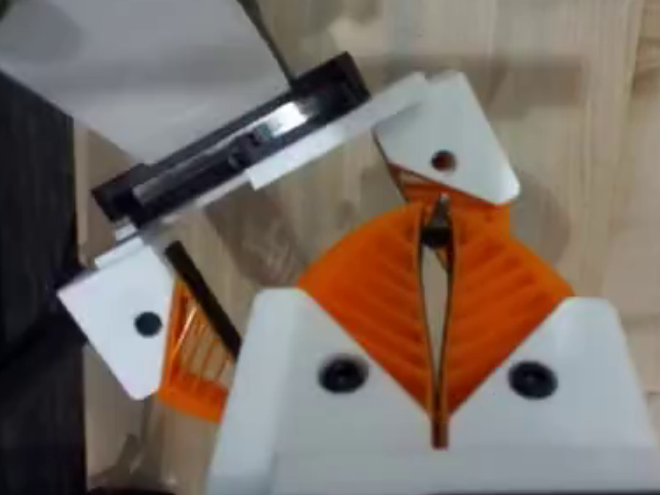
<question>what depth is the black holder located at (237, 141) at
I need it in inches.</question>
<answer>8.8</answer>
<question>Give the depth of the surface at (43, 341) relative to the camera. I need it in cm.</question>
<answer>38.3</answer>
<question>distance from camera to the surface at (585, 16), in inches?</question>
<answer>14.9</answer>
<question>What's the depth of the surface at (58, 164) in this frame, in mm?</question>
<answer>1371</answer>
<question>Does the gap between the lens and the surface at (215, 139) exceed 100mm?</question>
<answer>Yes</answer>
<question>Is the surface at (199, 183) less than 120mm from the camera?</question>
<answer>No</answer>
